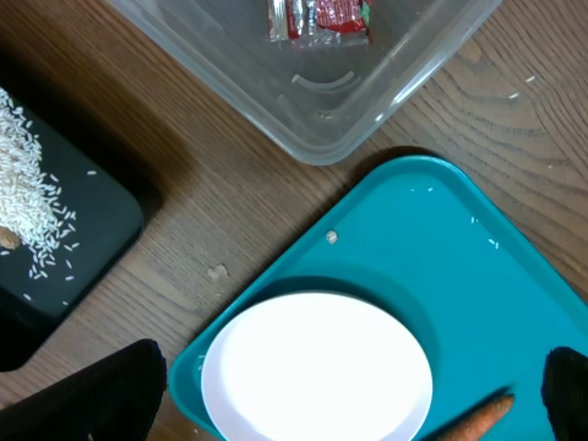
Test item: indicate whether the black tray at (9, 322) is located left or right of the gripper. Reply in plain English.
Left for the black tray.
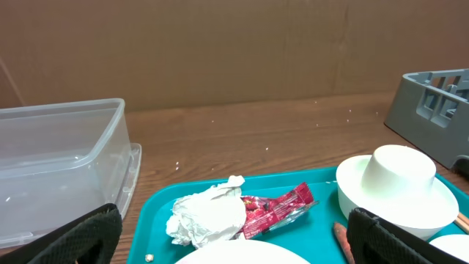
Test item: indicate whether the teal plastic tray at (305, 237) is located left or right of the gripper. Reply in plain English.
Right for the teal plastic tray.
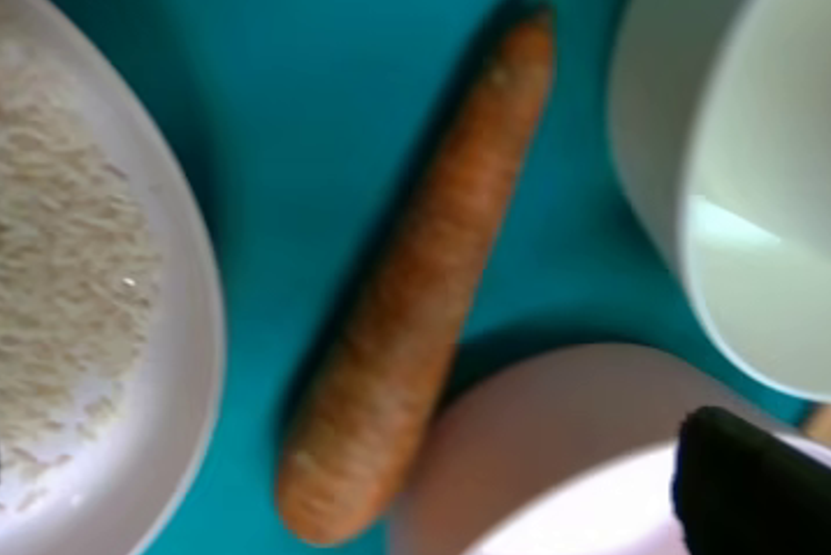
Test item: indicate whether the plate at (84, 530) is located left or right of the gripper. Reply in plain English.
Left for the plate at (84, 530).
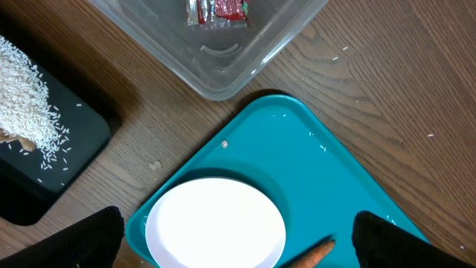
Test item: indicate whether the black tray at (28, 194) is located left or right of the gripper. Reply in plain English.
Left for the black tray.
